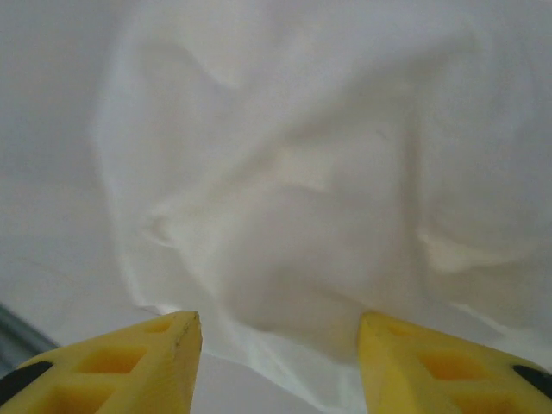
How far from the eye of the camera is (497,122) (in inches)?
6.83

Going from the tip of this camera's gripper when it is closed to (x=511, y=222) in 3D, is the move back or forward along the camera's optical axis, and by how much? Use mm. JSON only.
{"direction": "forward", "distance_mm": 73}

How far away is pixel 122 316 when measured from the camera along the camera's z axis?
0.859 feet

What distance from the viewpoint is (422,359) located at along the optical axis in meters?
0.071

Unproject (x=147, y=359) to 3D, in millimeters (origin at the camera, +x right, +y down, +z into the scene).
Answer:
(-25, 31, 68)

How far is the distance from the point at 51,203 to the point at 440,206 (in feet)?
1.028

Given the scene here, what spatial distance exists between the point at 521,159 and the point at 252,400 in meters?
0.210

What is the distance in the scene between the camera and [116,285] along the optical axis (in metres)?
0.266

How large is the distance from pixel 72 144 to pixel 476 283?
1.061 feet

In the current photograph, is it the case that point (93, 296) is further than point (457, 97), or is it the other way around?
point (93, 296)

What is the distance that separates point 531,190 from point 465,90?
0.198ft

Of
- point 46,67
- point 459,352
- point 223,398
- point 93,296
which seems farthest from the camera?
point 46,67

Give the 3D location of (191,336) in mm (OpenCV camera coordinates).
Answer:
(-21, 34, 88)

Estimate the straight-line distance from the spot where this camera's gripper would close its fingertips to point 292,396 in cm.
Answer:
14.3

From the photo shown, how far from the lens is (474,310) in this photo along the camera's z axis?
173 millimetres

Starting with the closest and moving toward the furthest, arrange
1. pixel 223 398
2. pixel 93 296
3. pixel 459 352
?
1. pixel 459 352
2. pixel 223 398
3. pixel 93 296

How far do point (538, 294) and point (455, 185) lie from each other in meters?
0.066

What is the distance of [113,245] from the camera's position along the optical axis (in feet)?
0.887

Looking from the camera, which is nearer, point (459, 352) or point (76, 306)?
point (459, 352)

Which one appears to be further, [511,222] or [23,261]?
[23,261]

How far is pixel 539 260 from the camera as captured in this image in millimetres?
165

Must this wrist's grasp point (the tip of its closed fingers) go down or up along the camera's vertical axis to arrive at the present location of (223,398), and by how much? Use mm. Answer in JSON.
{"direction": "down", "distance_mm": 94}

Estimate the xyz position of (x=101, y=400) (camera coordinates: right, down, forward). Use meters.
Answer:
(-0.031, 0.035, 0.060)

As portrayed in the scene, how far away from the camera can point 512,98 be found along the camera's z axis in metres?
0.175

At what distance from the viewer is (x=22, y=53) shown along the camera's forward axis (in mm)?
335

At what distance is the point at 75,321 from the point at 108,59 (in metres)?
0.225

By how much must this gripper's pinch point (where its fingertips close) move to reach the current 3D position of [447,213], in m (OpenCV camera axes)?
(0.086, -0.030, 0.077)
